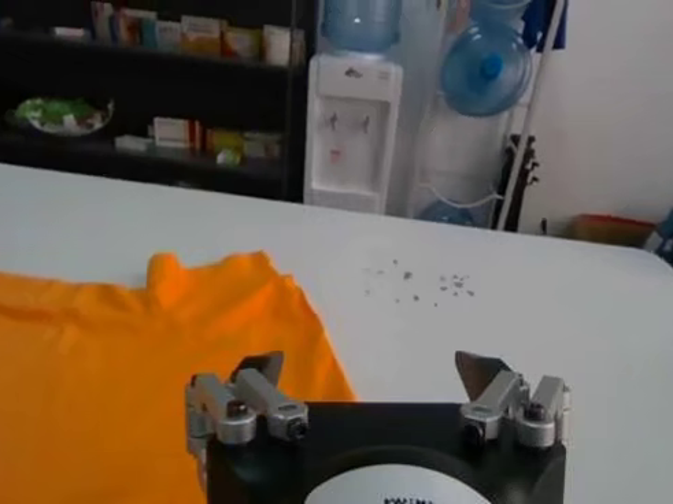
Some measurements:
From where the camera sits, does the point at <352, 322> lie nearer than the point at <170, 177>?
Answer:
yes
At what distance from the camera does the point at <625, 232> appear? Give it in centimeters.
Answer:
~186 cm
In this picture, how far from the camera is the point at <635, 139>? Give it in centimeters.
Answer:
~175 cm
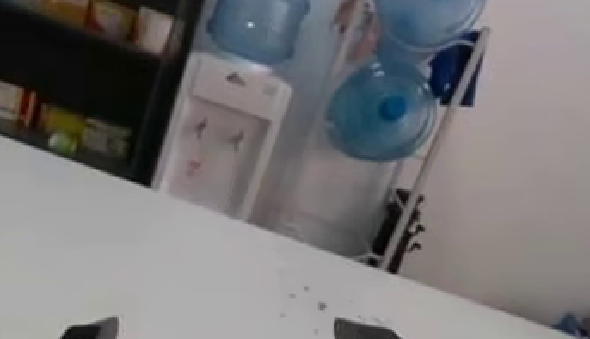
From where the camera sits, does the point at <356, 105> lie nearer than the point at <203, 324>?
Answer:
no
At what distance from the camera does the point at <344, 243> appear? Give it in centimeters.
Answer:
~208 cm
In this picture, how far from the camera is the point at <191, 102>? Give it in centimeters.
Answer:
~154 cm
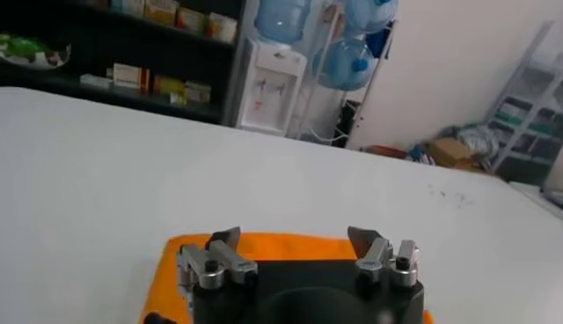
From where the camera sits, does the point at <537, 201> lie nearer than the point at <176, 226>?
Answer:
no
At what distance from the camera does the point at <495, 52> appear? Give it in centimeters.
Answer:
~215 cm
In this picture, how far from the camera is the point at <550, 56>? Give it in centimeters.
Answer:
~223 cm
